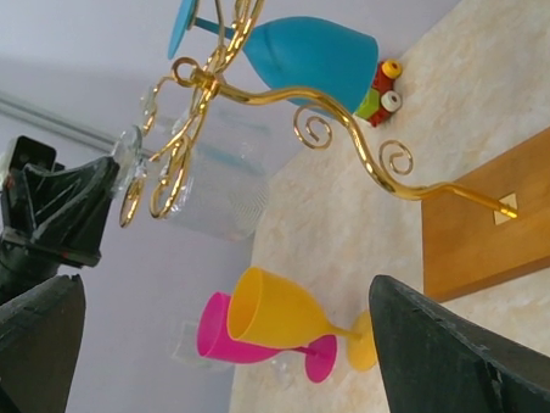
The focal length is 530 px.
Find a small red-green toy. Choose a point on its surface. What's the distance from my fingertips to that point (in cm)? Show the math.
Where the fingertips would meet: at (222, 286), depth ~ 14.9 cm
Small red-green toy: at (381, 102), depth ~ 74.6 cm
Forward = object depth - fingertip depth = 74.6 - 14.9 = 59.7 cm
Right of the fingertips ~ 21.0 cm
Down from the fingertips ~ -17.6 cm
Distance = sqrt(forward**2 + right**2 + down**2) = sqrt(59.7**2 + 21.0**2 + (-17.6)**2) = 65.7 cm
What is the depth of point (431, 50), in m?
0.723
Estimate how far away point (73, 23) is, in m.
0.835
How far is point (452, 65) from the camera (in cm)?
66.4
